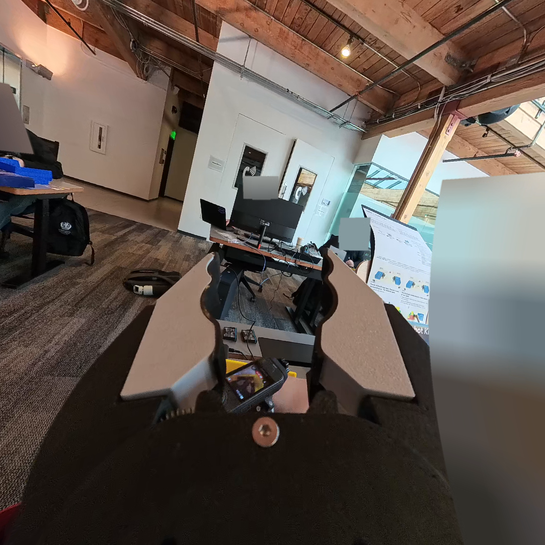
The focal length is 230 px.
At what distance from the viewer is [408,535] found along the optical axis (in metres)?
0.038

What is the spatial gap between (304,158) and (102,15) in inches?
144.51

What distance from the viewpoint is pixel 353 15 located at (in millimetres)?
2390

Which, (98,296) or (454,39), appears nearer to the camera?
(98,296)

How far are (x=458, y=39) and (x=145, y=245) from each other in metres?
4.521

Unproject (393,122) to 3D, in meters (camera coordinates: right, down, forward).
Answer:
(2.035, -2.533, 3.853)

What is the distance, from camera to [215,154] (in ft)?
13.491

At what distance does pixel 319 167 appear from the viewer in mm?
4634

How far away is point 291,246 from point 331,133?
3.458 m

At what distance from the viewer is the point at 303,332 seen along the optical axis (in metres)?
2.331

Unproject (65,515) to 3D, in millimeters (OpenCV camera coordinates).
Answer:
(-36, 42, 40)

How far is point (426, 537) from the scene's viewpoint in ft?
0.122

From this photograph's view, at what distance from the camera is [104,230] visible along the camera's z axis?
3.266 metres

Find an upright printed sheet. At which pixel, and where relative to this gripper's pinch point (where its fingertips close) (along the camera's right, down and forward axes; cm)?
(398, 265), offset (39.8, -0.8, 57.0)

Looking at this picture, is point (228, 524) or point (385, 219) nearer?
point (228, 524)

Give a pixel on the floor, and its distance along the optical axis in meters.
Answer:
(119, 306), 1.783 meters

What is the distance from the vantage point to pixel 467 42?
2.568 meters

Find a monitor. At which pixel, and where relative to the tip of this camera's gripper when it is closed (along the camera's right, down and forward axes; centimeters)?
(265, 215), offset (-5.5, -44.0, 166.3)

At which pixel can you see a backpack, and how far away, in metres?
[69, 233], 1.983 metres

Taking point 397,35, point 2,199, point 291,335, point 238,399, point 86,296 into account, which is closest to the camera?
point 238,399

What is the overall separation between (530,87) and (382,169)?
225.8 centimetres
